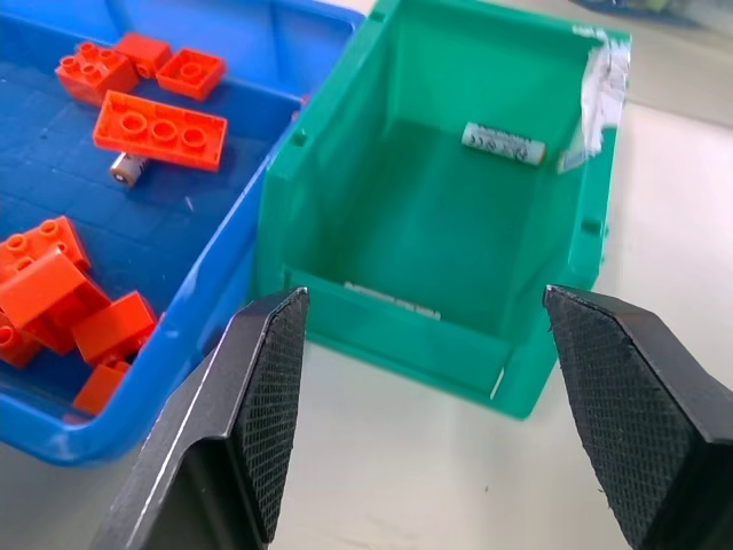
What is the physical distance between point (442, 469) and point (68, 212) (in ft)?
0.730

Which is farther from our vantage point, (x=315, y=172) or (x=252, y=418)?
(x=315, y=172)

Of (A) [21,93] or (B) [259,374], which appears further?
(A) [21,93]

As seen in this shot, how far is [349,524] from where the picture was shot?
0.172m

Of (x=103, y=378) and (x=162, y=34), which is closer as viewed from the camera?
(x=103, y=378)

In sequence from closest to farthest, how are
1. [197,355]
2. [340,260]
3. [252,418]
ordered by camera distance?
[252,418] → [197,355] → [340,260]

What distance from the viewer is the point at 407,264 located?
23.3 cm

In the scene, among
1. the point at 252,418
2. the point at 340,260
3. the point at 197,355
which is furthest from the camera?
the point at 340,260

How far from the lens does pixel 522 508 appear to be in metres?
0.174

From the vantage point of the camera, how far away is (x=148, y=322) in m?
0.185

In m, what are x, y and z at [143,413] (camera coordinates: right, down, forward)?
(-0.067, 0.043, 0.137)

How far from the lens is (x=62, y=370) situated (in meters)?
0.189

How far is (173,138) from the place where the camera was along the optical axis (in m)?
0.241

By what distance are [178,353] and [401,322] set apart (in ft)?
0.276

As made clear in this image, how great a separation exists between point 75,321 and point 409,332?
139mm

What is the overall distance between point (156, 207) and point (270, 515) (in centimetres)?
20.6

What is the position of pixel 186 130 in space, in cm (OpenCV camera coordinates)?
(-9.6, -7.9, 24.5)

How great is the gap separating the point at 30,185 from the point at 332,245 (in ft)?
0.542

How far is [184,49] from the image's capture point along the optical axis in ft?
0.890

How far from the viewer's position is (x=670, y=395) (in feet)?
0.198

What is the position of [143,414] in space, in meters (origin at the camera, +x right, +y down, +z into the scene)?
(-0.067, 0.043, 0.137)

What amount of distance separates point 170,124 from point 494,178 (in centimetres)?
18.6

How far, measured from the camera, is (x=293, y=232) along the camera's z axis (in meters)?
0.185
